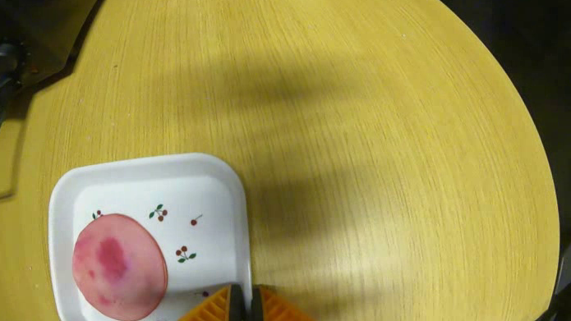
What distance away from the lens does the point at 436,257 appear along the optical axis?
0.149 meters

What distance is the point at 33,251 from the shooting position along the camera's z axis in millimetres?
152

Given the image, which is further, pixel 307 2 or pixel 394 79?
pixel 307 2

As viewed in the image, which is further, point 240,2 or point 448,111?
point 240,2

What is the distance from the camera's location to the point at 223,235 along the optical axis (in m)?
0.155

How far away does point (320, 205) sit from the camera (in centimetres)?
16.2

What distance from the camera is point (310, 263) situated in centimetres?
15.1

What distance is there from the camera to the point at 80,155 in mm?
179

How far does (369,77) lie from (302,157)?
0.091 metres

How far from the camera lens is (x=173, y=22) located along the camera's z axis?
22.0 centimetres

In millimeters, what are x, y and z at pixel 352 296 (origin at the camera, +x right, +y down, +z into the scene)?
(44, 94, 143)

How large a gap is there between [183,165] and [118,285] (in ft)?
0.355

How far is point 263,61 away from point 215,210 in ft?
0.437

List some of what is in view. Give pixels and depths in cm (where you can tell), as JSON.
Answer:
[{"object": "white square plate", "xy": [209, 184], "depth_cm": 16.6}, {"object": "round yellow wooden table", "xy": [374, 122], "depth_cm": 17.9}, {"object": "black toaster oven", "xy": [4, 40]}, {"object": "flat round pink slice", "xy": [119, 267], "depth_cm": 14.4}]

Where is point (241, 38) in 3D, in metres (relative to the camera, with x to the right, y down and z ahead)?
(-0.033, -0.120, 0.206)

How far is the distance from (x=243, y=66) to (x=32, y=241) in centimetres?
26.5

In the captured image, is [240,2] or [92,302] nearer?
[92,302]

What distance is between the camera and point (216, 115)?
18.3 cm
